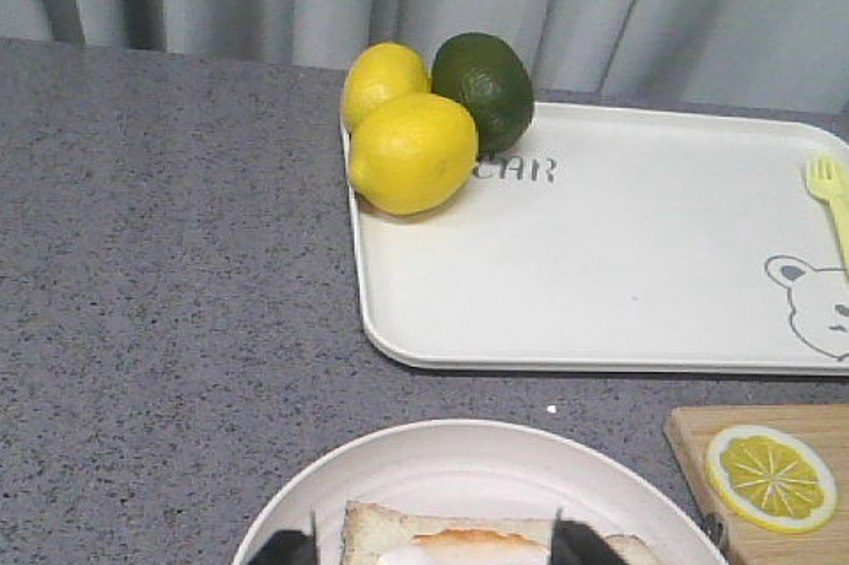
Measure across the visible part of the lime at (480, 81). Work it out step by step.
True size ≈ 7.5 cm
Edges: (449, 39), (520, 134)
Size in the image = sqrt((520 - 449)^2 + (134 - 39)^2) = 119 px
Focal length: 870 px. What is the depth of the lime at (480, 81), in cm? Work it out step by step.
Distance = focal length * true size / size in the image = 870 * 7.5 / 119 = 54.8 cm
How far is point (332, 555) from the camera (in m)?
0.344
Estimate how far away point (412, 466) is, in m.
0.370
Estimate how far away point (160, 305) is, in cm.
43.5
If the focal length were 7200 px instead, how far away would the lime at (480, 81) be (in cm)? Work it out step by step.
Distance = focal length * true size / size in the image = 7200 * 7.5 / 119 = 453.8 cm
